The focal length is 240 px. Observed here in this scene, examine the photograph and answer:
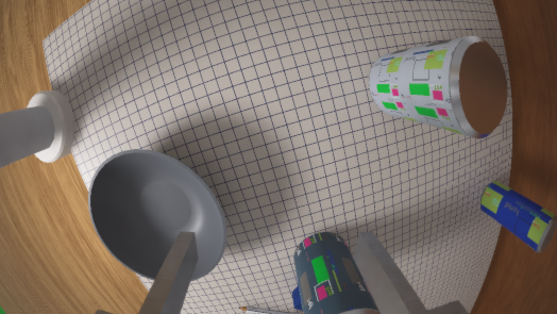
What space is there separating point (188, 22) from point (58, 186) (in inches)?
48.36

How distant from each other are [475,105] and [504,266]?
0.668 meters

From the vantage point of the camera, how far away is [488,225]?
29.4cm

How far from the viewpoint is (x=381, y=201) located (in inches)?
10.14

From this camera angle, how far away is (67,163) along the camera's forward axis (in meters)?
0.803

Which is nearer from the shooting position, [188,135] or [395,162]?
[188,135]

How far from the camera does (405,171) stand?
0.821ft

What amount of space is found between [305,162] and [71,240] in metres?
1.425

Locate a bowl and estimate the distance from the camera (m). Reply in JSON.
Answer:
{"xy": [154, 211], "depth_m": 0.236}

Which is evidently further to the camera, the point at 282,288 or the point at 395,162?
the point at 282,288

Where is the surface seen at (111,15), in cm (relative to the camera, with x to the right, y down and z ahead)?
(-17.4, -15.6, 17.8)

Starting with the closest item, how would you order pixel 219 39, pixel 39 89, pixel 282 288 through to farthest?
pixel 219 39, pixel 282 288, pixel 39 89

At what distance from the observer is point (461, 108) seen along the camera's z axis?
0.108m

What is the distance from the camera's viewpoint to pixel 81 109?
0.660 feet

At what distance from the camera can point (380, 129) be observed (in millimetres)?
235

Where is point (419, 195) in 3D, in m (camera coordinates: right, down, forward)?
(0.177, 0.045, 0.260)

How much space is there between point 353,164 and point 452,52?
0.156 m

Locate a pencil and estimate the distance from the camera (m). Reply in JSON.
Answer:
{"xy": [272, 312], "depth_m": 0.287}

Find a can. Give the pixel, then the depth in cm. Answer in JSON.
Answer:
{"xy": [334, 295], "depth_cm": 16.6}

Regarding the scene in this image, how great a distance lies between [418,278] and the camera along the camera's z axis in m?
0.304
